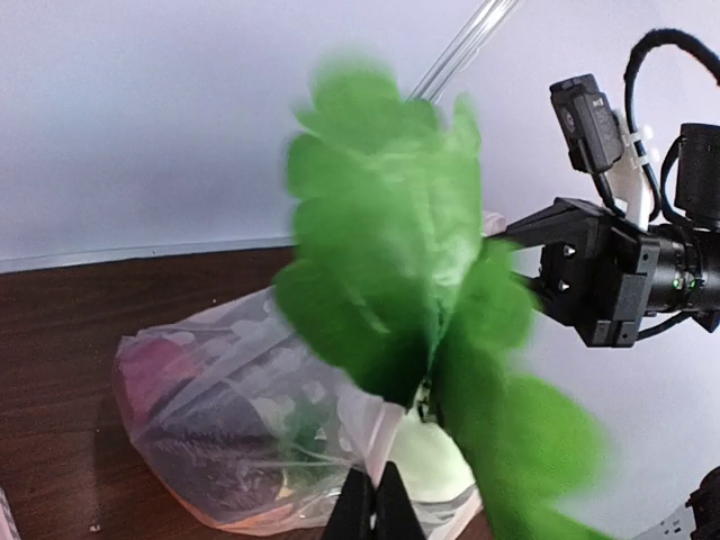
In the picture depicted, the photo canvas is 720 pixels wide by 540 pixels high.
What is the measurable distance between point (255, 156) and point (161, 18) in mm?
271

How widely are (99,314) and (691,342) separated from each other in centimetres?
82.3

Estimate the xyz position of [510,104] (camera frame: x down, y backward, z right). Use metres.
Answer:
(-0.291, -0.547, 0.231)

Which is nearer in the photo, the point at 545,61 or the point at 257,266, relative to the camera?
the point at 545,61

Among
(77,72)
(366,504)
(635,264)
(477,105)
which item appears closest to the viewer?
(366,504)

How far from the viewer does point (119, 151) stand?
0.382 m

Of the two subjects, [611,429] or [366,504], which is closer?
[366,504]

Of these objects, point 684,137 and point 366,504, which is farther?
point 684,137

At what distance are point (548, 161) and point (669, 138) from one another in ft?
0.654

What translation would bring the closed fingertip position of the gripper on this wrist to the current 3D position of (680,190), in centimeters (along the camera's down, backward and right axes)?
(-11.2, -9.1, 20.0)

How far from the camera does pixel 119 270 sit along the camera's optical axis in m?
0.464

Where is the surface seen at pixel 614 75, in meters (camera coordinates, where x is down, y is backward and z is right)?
(-0.313, -0.434, 0.373)

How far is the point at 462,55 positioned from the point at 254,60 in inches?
14.64

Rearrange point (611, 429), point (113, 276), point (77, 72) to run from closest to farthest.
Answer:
point (77, 72) → point (113, 276) → point (611, 429)

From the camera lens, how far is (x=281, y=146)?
0.563 meters

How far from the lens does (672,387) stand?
432 millimetres

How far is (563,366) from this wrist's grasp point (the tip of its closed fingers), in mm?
557

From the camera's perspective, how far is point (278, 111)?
50.1 centimetres

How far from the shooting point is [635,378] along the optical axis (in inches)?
18.53

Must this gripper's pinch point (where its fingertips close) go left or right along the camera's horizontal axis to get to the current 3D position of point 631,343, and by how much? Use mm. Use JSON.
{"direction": "right", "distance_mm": 143}

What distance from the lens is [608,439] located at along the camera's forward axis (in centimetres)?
50.1

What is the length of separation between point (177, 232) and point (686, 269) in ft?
2.086

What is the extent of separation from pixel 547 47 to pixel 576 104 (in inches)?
18.72

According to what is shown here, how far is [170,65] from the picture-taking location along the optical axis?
1.127ft

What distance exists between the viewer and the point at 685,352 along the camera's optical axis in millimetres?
417

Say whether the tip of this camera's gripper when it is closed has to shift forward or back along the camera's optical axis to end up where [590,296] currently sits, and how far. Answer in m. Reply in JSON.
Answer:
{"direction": "forward", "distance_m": 0.098}

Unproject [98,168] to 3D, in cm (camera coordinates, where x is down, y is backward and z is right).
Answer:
(-14.2, -37.6, -34.0)
